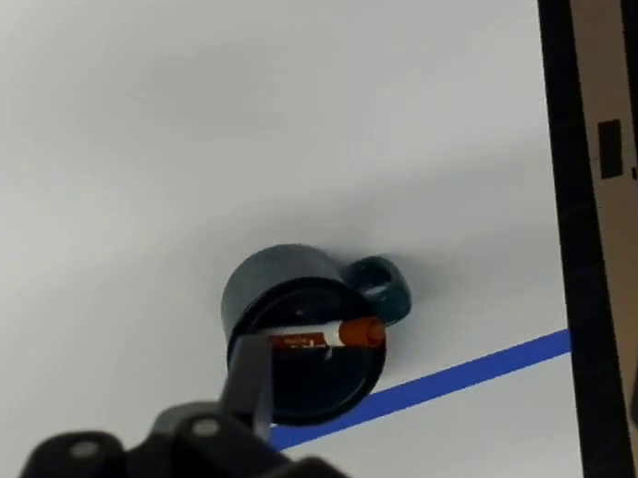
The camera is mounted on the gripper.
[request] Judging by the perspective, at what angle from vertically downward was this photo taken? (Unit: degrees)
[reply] ~21 deg
